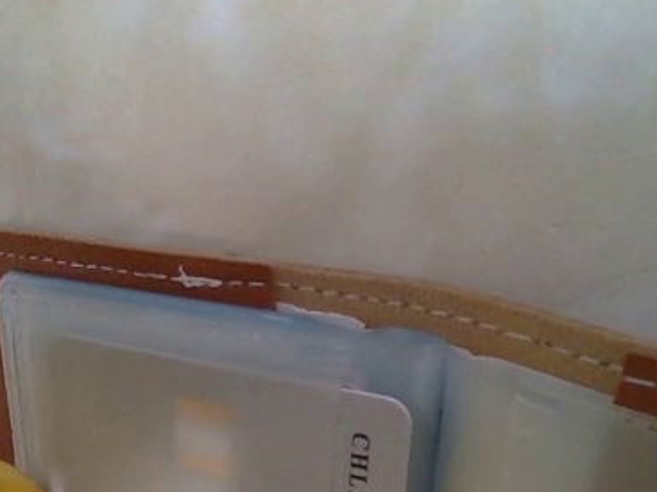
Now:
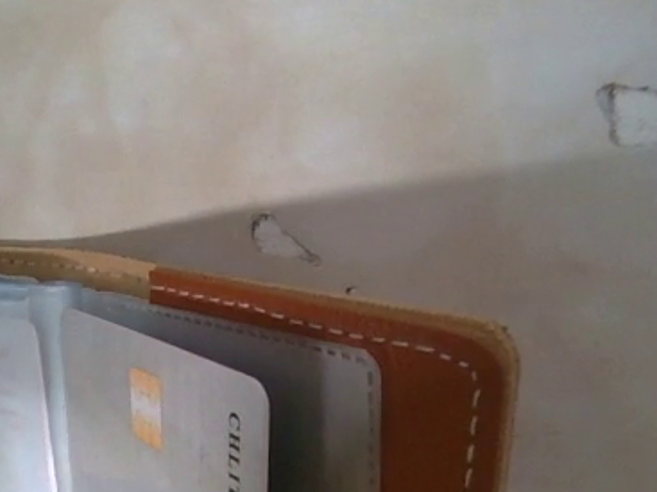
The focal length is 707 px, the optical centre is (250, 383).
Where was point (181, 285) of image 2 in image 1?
out of view
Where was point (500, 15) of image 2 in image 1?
out of view
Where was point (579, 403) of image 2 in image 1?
out of view
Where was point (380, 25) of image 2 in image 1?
out of view
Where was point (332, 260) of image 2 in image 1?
out of view
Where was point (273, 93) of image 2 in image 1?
out of view
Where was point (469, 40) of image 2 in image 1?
out of view
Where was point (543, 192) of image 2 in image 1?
out of view
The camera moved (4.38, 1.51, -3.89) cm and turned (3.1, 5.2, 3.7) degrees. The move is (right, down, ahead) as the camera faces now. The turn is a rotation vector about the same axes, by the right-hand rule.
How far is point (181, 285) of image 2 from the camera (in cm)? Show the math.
Same point in image 1: out of view, so can't triangulate
Estimated depth ~ 10.3 cm
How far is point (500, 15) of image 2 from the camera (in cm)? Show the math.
Same point in image 1: out of view, so can't triangulate
Estimated depth ~ 9.0 cm
